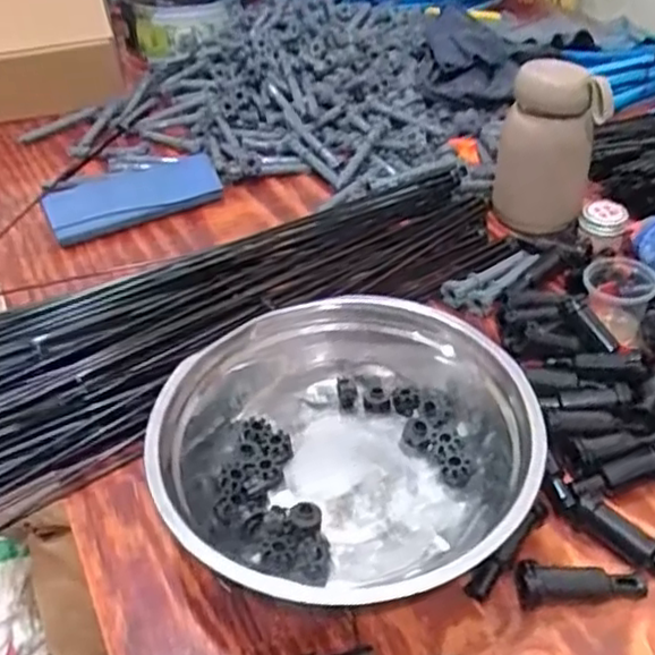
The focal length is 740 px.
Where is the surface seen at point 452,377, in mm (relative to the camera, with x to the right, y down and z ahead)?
(86, 34, 508)

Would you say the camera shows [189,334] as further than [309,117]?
No

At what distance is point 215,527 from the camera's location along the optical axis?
443mm

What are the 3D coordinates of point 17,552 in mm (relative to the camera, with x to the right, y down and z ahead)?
(-488, 353, 1202)

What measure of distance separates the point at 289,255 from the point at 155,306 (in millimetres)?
114

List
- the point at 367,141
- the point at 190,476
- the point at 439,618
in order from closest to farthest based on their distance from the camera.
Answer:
the point at 439,618 → the point at 190,476 → the point at 367,141

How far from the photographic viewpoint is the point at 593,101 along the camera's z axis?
1.945ft

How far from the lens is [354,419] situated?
1.678ft

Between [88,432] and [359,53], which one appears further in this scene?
[359,53]

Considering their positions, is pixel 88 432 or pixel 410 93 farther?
pixel 410 93

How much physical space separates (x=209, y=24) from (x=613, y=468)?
81.5cm

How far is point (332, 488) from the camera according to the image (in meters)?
0.46

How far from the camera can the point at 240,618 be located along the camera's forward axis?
40.9 cm

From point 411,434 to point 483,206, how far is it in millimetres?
257

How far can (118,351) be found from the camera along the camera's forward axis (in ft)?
1.75

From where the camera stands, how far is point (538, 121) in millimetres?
624

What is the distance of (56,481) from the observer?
0.48m

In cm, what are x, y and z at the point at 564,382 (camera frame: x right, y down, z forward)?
(16.3, 3.8, 50.8)

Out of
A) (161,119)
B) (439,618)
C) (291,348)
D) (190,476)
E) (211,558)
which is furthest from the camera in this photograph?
(161,119)

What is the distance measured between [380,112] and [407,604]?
0.54 metres

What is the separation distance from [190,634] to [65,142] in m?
0.62

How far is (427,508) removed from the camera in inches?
17.86

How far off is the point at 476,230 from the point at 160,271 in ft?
0.89
